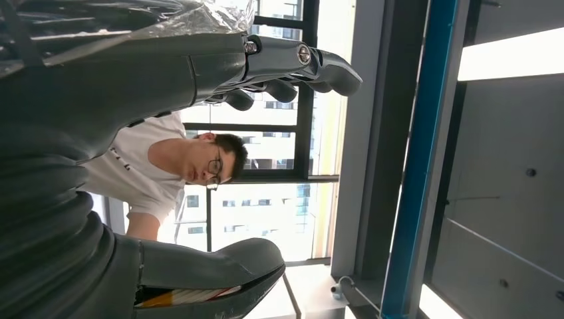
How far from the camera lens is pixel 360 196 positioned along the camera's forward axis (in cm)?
298.2

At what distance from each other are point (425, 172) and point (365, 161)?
3.855 ft

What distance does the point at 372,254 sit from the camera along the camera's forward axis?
3041mm

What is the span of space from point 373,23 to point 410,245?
1968 mm

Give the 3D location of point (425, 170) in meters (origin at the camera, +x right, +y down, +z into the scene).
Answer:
(0.863, 0.050, 1.735)

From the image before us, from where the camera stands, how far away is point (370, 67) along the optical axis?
8.912 ft

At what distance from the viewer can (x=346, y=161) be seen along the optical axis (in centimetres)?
287.3

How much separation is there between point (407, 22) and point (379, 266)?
7.988 ft

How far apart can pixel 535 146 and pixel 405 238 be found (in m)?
1.021

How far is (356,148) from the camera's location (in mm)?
2861

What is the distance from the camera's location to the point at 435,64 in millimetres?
1631

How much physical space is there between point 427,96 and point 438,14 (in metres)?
0.447

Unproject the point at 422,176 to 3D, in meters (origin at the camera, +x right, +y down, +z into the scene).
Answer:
(0.853, 0.087, 1.747)

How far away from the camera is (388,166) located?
2849 millimetres

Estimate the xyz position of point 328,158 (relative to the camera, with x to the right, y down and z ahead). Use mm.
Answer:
(536, -42, 3336)

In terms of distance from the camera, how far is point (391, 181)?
2888mm

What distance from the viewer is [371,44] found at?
8.745 ft
